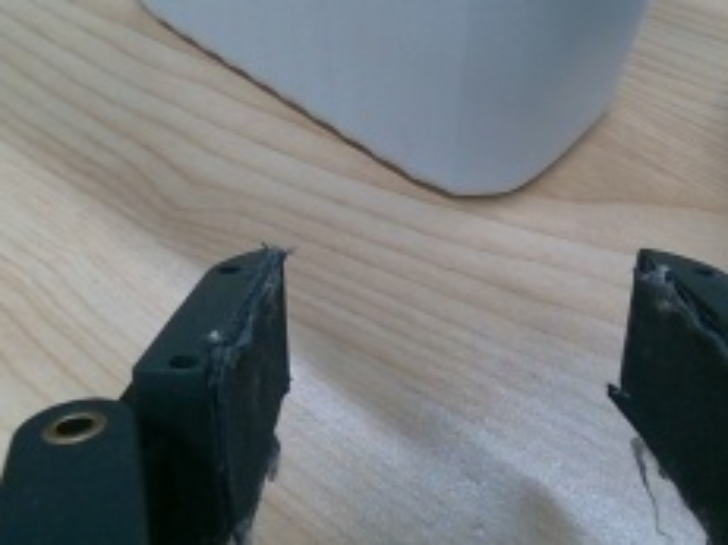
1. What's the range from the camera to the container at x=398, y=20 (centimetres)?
13.4 cm
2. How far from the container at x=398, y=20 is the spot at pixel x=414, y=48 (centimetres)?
0.6 cm
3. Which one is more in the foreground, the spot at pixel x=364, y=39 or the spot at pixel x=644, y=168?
the spot at pixel x=364, y=39
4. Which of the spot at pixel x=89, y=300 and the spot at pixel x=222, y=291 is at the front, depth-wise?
the spot at pixel x=222, y=291
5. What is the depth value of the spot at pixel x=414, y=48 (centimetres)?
13.6 cm
